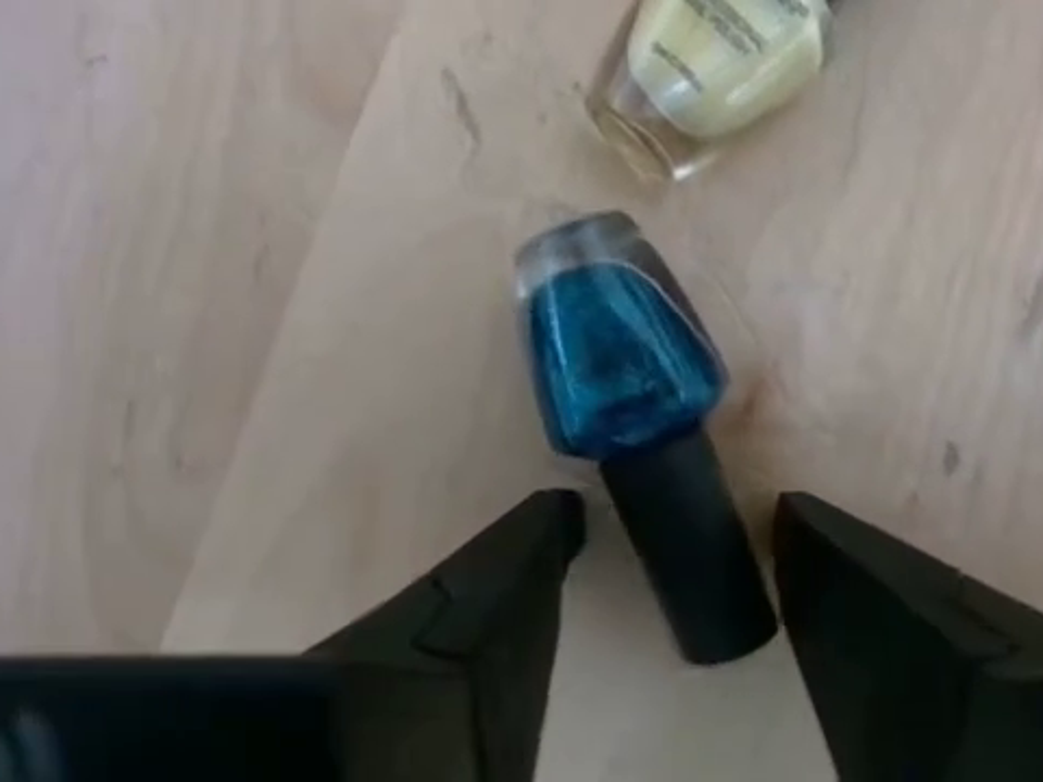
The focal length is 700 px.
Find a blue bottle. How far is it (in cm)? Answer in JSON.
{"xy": [629, 376], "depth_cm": 9.0}
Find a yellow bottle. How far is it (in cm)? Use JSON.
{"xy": [711, 57], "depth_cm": 9.4}
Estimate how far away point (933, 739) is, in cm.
6.3
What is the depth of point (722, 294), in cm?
10.7
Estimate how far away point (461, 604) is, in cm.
6.7
